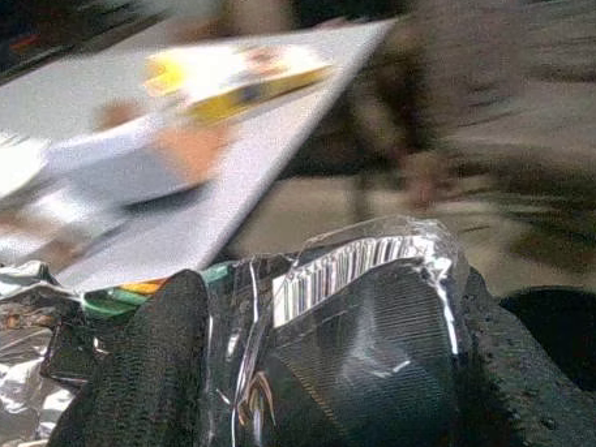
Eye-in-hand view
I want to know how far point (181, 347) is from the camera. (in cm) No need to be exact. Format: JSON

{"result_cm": 7}

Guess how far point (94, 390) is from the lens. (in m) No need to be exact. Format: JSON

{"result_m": 0.06}

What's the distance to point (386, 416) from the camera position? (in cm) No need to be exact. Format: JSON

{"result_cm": 7}

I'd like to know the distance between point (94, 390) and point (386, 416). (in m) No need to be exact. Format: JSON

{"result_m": 0.04}

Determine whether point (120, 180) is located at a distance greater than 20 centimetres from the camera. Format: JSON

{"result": true}

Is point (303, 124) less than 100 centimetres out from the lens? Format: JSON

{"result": true}

